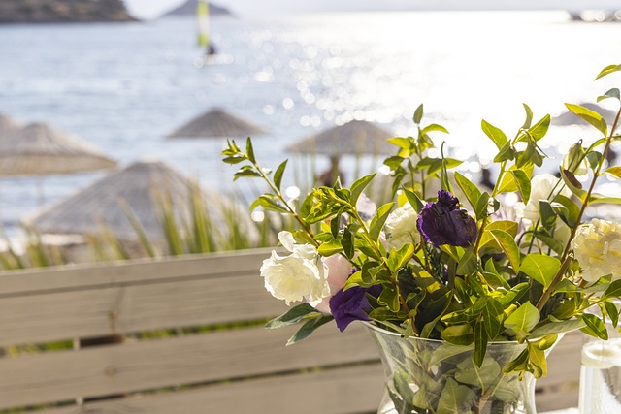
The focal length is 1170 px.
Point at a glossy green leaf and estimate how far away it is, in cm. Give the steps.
Position in the image: (293, 316)
Opposite edges: (265, 326), (314, 308)
Span in the image = sqrt((314 - 265)^2 + (326 - 308)^2) = 52 px
True span ≈ 5.7 cm
Depth = focal length * true span / span in the image = 1170 * 5.7 / 52 = 128.2 cm
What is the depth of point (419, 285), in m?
1.216
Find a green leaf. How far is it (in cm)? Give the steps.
Position in the image: (557, 328)
Opposite edges: (531, 333), (583, 322)
Span in the image = sqrt((583 - 531)^2 + (333 - 322)^2) = 53 px
True span ≈ 5.3 cm
Depth = focal length * true span / span in the image = 1170 * 5.3 / 53 = 117.0 cm
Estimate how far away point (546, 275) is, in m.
1.152
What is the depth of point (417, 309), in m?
1.224
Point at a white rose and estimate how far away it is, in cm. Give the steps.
Position in the image: (296, 272)
Opposite edges: (272, 253), (327, 296)
Span in the image = sqrt((327 - 272)^2 + (296 - 253)^2) = 70 px
True span ≈ 6.9 cm
Depth = focal length * true span / span in the image = 1170 * 6.9 / 70 = 115.3 cm
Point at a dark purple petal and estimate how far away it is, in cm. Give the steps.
Position in the image: (446, 222)
Opposite edges: (422, 208), (474, 239)
Span in the image = sqrt((474 - 422)^2 + (239 - 208)^2) = 61 px
True span ≈ 5.8 cm
Depth = focal length * true span / span in the image = 1170 * 5.8 / 61 = 111.2 cm
